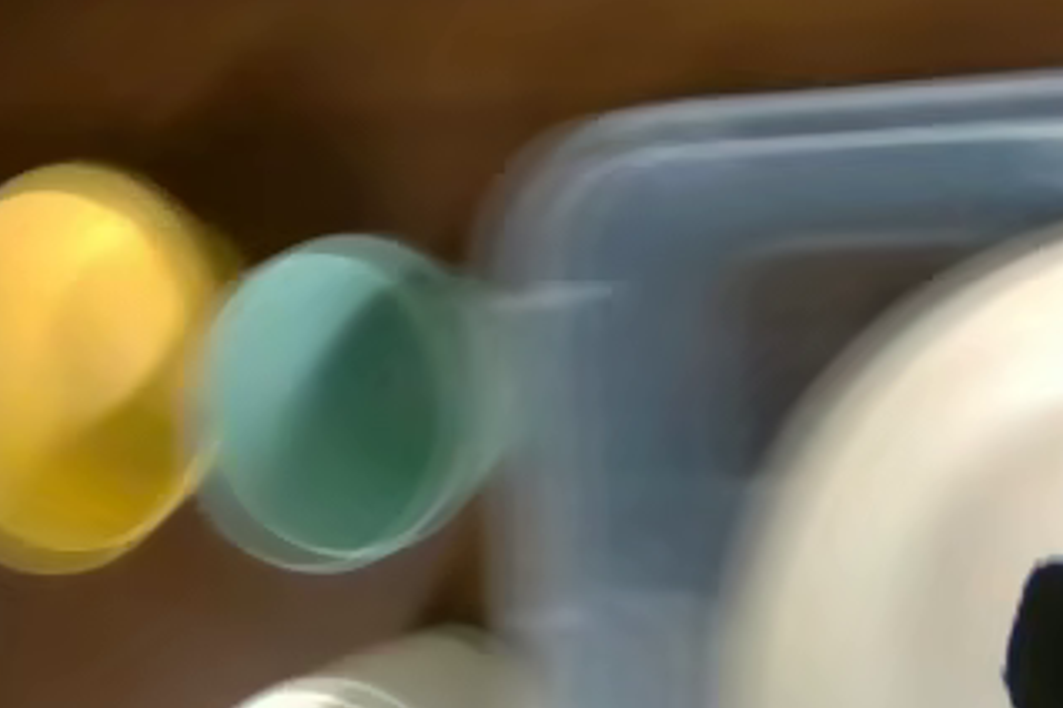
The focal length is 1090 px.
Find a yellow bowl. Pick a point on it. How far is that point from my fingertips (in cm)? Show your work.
Where the fingertips would meet: pixel (498, 627), depth ≈ 9.5 cm
Yellow bowl: pixel (71, 285), depth ≈ 39.3 cm
Ahead = object depth − fingertip depth = 39.3 − 9.5 = 29.8 cm
Right of the fingertips ≈ -15.8 cm
Down from the fingertips ≈ -1.8 cm
Distance = √(ahead² + right² + down²) = √(29.8² + (-15.8)² + (-1.8)²) = 33.8 cm
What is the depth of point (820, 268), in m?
0.301
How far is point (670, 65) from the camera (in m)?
0.326
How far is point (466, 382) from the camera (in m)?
0.308
